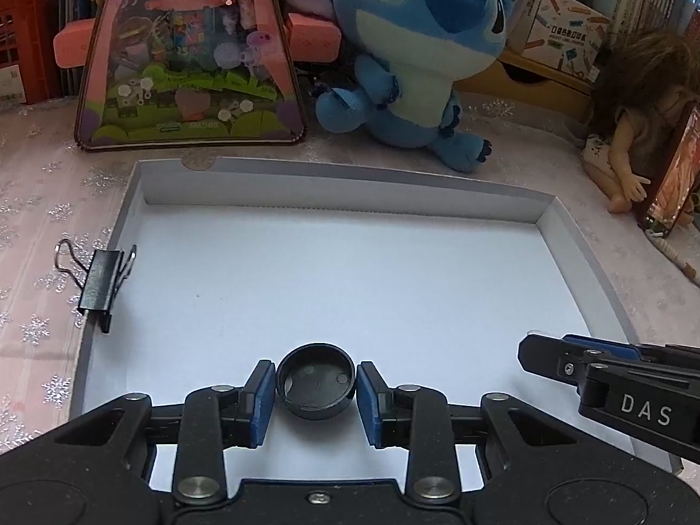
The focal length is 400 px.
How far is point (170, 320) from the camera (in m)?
0.19
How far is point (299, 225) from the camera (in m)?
0.24
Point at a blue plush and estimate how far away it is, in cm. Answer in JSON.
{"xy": [413, 42], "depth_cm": 24.9}
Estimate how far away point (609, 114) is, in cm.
36.7
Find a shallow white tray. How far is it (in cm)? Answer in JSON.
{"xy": [338, 193], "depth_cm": 25.0}
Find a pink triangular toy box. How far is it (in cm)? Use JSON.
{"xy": [182, 53], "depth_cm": 24.3}
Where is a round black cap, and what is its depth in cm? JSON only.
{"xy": [316, 390], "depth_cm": 16.2}
